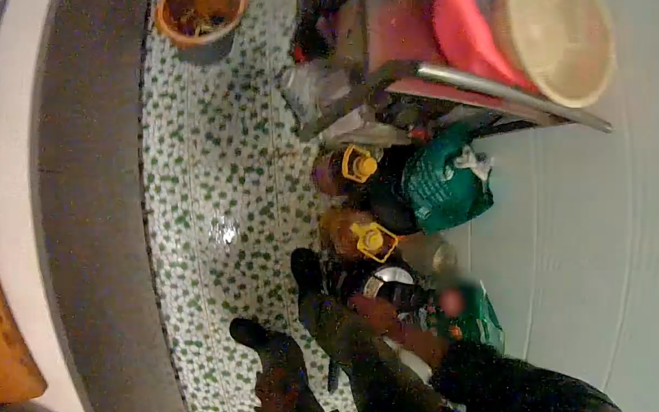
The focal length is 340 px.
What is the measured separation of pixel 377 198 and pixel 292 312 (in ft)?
1.611

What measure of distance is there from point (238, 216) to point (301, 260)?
269 millimetres

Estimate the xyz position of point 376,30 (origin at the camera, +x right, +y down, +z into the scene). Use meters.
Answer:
(0.127, -0.493, 0.846)

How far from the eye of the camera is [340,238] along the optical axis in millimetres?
1152

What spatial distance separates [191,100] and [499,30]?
945 mm

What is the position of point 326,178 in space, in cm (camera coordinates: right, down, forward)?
(-1.2, -9.4, 116.6)

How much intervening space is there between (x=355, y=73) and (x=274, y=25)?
0.469 m

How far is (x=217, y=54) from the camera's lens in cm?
104.4

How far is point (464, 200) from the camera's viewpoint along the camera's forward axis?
3.113ft

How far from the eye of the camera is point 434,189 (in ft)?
3.270

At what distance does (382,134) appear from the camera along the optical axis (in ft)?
3.139

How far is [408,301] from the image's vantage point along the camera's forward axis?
3.363ft

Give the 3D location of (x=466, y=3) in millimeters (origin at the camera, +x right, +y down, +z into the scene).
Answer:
(198, -308, 409)

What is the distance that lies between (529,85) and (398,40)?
50.8 cm

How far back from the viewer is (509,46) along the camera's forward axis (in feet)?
1.319

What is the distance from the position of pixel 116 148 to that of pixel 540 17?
3.669ft

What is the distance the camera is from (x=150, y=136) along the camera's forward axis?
988 millimetres

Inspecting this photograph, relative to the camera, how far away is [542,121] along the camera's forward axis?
0.698m
